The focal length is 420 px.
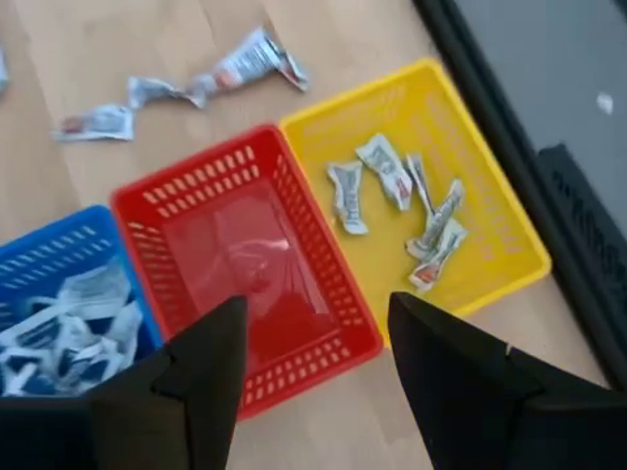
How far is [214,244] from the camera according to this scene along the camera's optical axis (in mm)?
297

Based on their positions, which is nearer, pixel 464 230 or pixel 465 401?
pixel 465 401

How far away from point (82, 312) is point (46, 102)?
16.8cm

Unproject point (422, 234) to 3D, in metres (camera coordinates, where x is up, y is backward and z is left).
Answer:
(0.000, -0.309, -0.077)

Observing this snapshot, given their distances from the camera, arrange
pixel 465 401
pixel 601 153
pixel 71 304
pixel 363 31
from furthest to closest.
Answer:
pixel 601 153 → pixel 363 31 → pixel 71 304 → pixel 465 401

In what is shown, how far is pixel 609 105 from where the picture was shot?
1.301 metres

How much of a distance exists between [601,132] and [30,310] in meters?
1.471

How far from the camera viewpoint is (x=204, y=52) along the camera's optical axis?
0.326 meters

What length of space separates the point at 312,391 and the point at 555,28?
1477 millimetres

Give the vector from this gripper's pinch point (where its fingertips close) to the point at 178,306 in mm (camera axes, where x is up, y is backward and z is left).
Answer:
(-26, -153, 87)

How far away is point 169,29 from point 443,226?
0.260 m

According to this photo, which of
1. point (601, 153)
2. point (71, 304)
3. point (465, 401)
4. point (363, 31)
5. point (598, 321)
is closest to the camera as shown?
point (465, 401)

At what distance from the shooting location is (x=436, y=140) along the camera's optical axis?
0.988ft

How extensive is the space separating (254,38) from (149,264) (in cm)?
19.6

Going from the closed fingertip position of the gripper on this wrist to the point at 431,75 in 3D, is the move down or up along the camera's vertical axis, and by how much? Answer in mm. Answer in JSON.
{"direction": "up", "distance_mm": 122}

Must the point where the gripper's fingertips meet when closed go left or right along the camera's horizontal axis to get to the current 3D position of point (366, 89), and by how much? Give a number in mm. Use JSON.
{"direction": "right", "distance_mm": 32}

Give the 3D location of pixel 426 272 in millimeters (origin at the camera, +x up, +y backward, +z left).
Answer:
(-26, -302, -78)

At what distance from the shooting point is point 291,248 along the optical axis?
30.2 cm

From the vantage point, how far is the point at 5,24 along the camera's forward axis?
316mm

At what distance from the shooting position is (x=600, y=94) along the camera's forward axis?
4.284ft

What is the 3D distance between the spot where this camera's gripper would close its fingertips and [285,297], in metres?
0.188

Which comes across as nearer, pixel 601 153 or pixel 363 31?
pixel 363 31

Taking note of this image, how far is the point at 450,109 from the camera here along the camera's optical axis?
27.8cm

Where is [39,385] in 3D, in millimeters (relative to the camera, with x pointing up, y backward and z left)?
(-89, -233, 161)

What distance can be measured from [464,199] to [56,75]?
0.320m

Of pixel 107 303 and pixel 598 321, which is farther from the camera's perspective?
pixel 598 321

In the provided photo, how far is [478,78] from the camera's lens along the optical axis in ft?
1.068
